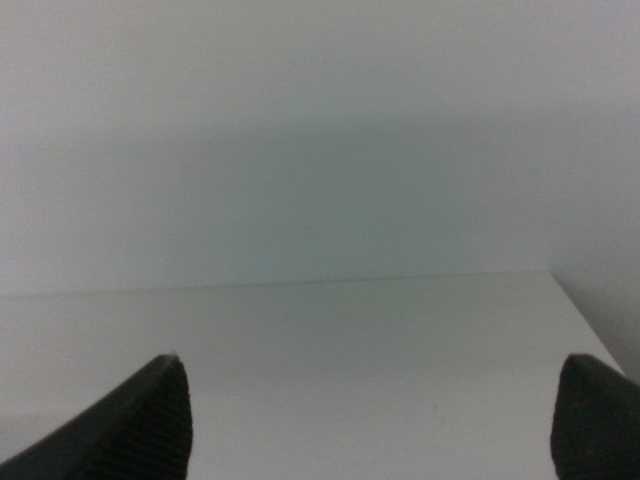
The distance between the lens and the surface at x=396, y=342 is 54.3 centimetres.
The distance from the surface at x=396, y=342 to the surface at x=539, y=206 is 22.6 centimetres.
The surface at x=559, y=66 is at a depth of 58.1 centimetres.
